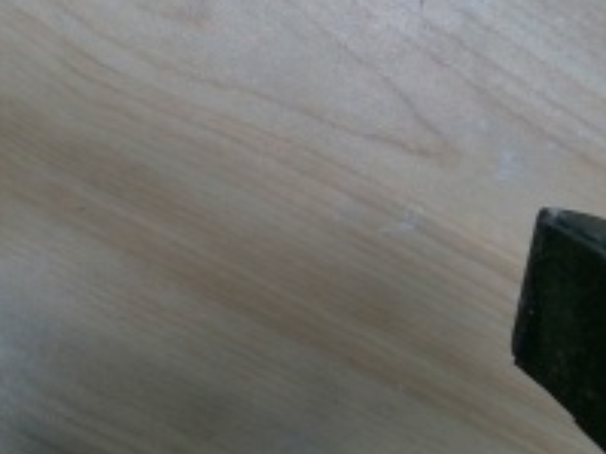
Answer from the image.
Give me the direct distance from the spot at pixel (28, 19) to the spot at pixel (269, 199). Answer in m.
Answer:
approx. 0.050 metres
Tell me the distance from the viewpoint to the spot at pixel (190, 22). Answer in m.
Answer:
approx. 0.106 metres
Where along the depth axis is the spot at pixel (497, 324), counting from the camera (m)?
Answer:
approx. 0.127 metres
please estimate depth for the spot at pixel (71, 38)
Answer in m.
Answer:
approx. 0.102 metres
